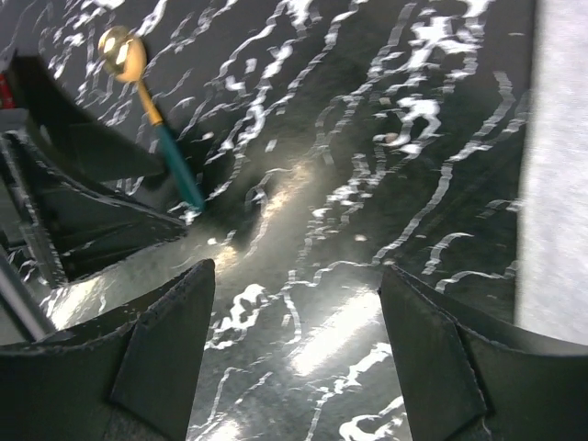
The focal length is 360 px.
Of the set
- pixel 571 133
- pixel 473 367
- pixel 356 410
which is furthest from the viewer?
pixel 356 410

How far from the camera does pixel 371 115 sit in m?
0.27

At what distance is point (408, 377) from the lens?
11.1cm

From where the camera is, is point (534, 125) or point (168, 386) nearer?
point (168, 386)

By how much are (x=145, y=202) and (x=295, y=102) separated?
16.4cm

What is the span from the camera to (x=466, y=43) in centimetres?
24.4

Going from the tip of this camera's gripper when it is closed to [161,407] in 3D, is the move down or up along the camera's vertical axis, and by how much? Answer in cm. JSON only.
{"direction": "down", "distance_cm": 2.9}

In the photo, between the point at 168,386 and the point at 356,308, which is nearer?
the point at 168,386

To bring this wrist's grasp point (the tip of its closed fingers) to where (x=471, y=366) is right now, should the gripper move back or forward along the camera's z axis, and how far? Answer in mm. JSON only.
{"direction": "back", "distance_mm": 79}

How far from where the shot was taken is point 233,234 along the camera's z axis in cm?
30.2

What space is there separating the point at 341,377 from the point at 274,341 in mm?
60

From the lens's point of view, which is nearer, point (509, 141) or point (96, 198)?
point (96, 198)

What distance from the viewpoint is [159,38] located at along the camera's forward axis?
1.052 feet

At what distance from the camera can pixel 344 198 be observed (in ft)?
0.90

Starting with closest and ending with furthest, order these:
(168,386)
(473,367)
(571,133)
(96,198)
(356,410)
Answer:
(473,367) → (168,386) → (96,198) → (571,133) → (356,410)

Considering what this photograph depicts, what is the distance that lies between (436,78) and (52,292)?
0.41 m

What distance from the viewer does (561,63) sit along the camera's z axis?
219 mm

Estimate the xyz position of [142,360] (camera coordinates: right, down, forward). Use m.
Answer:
(-0.036, 0.032, 0.083)

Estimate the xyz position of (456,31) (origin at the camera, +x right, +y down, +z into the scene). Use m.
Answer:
(0.110, -0.133, 0.246)

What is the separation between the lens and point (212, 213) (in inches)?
12.13

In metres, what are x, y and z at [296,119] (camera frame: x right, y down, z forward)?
(-0.001, -0.082, 0.283)

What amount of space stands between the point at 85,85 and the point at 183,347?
0.34 metres

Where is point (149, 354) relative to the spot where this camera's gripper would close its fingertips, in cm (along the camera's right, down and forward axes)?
(-3.4, 1.2, -6.2)

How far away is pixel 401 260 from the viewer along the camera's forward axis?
0.855 feet

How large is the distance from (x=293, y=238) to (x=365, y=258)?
58 millimetres

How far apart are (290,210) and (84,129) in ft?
0.55

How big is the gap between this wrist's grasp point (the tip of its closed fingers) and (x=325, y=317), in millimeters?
142
